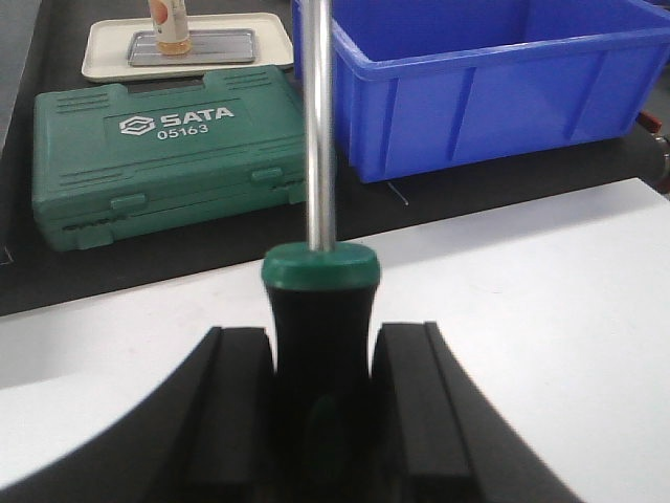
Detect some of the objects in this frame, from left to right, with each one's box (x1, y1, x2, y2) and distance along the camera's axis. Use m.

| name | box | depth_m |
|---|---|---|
| green plastic toolbox | [32, 66, 305, 250] | 0.594 |
| beige tray | [82, 13, 293, 83] | 0.947 |
| gray metal plate | [128, 29, 256, 66] | 0.995 |
| orange and white bottle | [149, 0, 192, 56] | 0.927 |
| blue plastic bin | [334, 0, 670, 182] | 0.611 |

